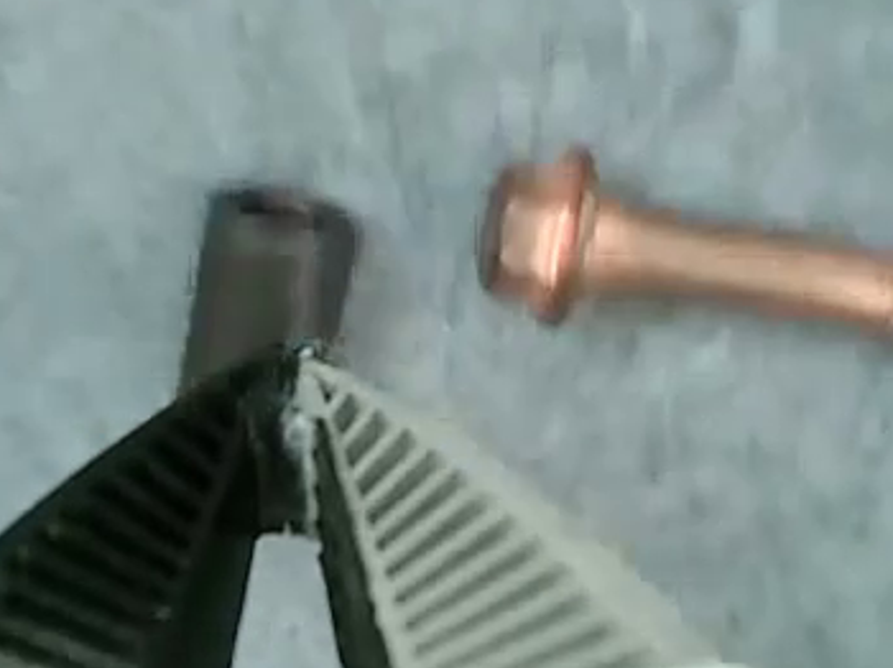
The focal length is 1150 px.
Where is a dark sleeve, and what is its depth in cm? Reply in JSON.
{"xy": [276, 271], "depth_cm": 13.3}
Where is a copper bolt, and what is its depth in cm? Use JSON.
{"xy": [789, 281], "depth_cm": 13.3}
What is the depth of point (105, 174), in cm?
14.2
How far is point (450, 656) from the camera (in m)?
0.086
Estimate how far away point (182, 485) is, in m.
0.108
